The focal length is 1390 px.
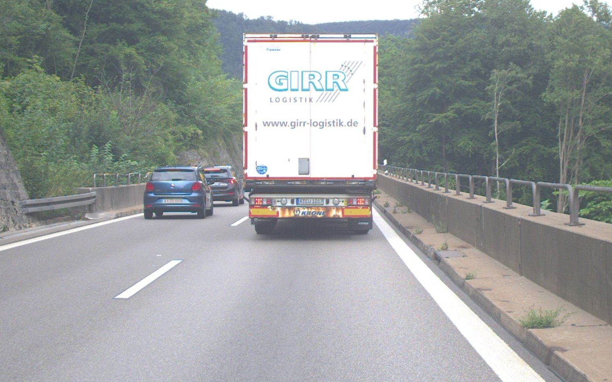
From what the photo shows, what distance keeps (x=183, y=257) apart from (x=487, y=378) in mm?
12355

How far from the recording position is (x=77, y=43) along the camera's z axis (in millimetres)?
78565

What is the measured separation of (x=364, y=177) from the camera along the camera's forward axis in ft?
83.4

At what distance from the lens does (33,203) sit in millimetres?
32191

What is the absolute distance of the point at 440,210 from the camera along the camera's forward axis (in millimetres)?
31498

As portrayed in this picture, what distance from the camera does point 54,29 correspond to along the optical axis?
72.8 meters

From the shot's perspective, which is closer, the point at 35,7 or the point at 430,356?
the point at 430,356

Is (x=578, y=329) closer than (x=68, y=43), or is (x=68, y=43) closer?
(x=578, y=329)

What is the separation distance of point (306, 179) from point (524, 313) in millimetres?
12758

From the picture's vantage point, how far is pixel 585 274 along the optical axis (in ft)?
42.3

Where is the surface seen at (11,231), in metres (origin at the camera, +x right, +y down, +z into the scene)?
(-6.22, 0.85, 29.19)

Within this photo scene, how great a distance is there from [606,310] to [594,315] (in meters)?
0.64

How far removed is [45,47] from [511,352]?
6454 cm

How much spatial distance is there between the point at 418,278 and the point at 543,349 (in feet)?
24.3

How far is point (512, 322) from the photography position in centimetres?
1303

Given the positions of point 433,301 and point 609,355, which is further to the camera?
point 433,301

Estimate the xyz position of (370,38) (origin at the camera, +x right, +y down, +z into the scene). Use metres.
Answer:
(1.18, -2.79, 25.37)

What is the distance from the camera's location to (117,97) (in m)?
78.5

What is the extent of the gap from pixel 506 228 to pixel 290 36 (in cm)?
768

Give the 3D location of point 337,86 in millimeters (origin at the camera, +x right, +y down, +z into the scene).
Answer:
(576, -1911, 25423)

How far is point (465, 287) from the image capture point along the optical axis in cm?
1696

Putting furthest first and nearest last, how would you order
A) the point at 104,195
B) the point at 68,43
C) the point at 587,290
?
the point at 68,43, the point at 104,195, the point at 587,290

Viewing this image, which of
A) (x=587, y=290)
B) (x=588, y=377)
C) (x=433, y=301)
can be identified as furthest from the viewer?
(x=433, y=301)
